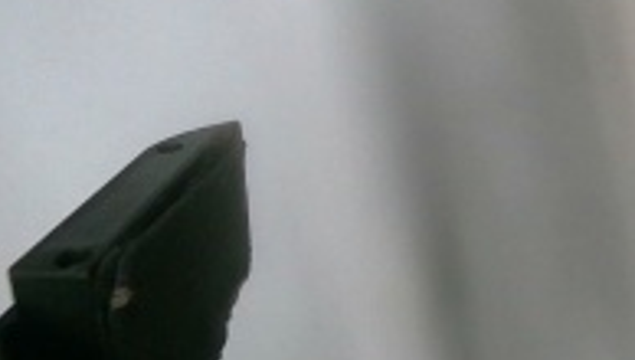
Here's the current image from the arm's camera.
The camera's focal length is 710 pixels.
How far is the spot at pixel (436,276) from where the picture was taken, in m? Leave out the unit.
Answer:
0.255
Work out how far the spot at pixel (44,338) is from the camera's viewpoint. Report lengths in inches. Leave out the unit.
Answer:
2.9
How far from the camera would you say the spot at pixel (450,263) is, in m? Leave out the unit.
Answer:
0.255
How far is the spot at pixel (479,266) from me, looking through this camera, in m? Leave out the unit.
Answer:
0.256
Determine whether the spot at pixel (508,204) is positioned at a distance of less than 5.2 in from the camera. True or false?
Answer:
false
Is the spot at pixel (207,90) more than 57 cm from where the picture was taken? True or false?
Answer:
false
